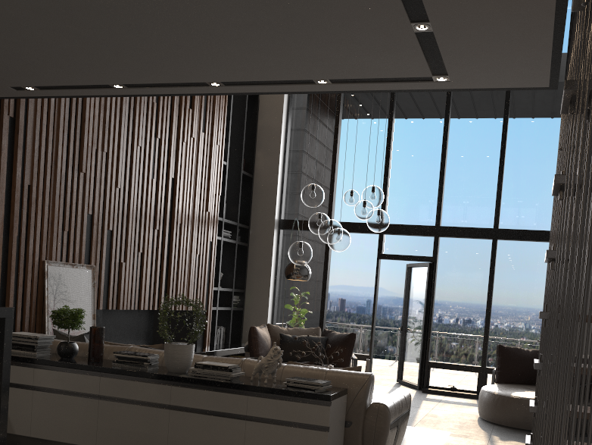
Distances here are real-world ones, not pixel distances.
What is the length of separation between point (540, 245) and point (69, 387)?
23.5ft

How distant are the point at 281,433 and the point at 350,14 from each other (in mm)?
2509

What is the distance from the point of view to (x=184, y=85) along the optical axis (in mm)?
4669

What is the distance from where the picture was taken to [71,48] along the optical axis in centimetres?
414

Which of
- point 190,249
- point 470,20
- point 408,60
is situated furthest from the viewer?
point 190,249

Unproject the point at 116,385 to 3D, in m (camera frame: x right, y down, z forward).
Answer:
(-1.27, 1.15, 4.63)

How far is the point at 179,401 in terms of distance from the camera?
445 cm

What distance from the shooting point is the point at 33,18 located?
147 inches

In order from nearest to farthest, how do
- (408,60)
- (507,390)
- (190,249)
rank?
(408,60) < (507,390) < (190,249)

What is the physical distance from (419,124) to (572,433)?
9868mm

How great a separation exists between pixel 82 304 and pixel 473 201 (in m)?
5.97

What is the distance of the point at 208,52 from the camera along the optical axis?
13.1 feet

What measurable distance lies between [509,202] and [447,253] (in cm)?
116

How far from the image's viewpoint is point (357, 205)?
628 centimetres

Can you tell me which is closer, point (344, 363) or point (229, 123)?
point (344, 363)

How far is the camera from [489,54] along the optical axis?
3606 millimetres

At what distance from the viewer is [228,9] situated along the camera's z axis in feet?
11.1

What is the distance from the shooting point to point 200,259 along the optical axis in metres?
8.98

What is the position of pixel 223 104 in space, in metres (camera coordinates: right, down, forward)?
(-0.99, -1.59, 9.55)

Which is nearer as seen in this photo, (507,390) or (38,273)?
(38,273)

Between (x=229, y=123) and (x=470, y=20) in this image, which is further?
(x=229, y=123)

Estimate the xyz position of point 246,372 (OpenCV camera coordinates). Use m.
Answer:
(-0.36, 1.09, 4.75)

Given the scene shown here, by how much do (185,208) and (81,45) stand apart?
4.63 m
